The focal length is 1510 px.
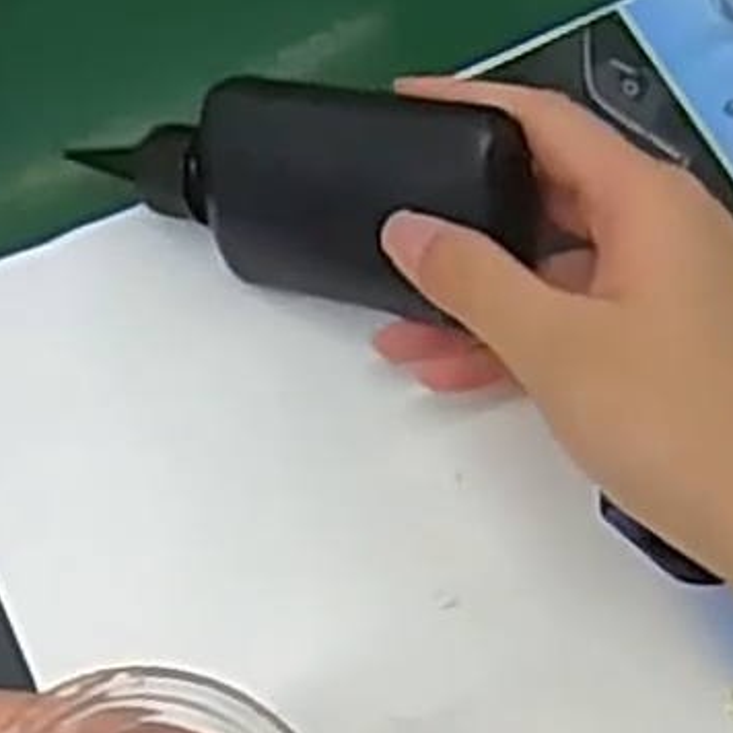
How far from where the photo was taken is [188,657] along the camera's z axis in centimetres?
38.9

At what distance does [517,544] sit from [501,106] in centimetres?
11.0

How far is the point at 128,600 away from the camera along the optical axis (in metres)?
0.397

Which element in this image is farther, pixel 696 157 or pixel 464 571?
pixel 696 157

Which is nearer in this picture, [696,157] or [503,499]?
[503,499]

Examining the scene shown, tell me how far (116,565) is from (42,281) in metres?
0.084

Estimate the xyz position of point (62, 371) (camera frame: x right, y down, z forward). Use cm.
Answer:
(-8.3, 0.2, 42.0)

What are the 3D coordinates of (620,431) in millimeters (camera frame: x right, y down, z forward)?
(54, 14, 319)

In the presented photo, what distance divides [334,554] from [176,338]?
76 millimetres

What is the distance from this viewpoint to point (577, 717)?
0.366 meters

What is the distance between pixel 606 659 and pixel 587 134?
129 millimetres

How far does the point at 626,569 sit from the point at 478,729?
0.182ft

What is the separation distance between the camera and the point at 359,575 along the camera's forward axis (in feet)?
1.294

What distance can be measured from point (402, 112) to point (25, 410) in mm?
134

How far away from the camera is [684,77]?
447 mm

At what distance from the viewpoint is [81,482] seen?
1.346 ft

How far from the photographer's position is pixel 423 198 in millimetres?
363

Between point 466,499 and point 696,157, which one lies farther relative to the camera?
point 696,157

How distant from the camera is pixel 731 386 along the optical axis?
311mm

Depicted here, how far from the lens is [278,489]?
1.336 ft

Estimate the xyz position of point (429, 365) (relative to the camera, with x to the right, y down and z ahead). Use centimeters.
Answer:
(1.6, 0.0, 38.6)
